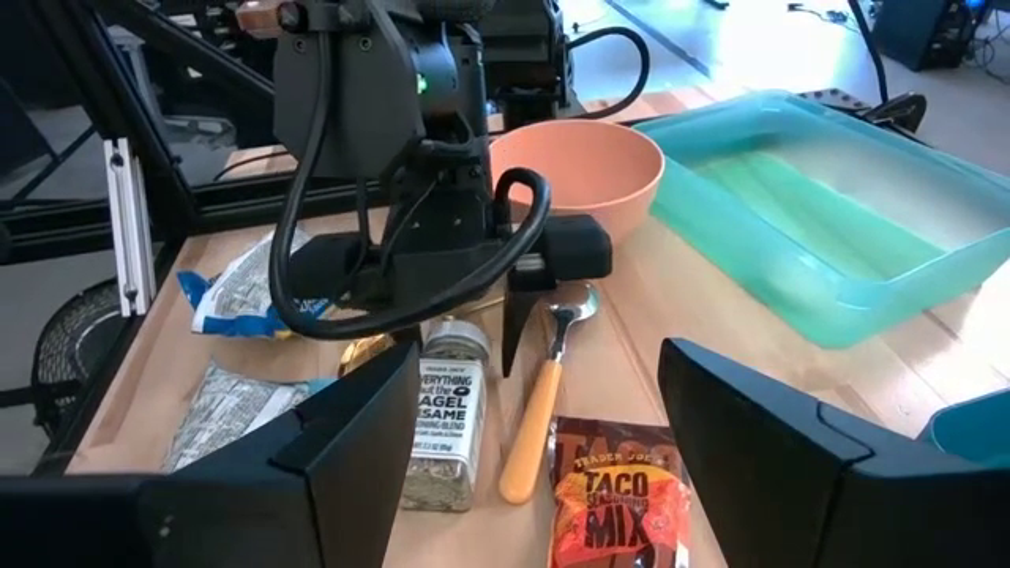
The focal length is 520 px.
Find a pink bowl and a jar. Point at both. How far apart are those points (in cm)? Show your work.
Pink bowl: pixel (576, 166), depth ≈ 48.0 cm
Jar: pixel (442, 434), depth ≈ 27.0 cm
Gap across the image ≈ 21.3 cm
Depth gap = 48.0 - 27.0 = 21.0 cm
Straight-line distance = √(gap across the image² + depth gap²) = √(21.3² + 21.0²) = 29.9 cm
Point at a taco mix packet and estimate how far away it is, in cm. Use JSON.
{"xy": [620, 505], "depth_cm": 25.5}
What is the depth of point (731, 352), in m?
0.349
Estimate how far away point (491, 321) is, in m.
0.389
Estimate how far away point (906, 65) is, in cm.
288.4
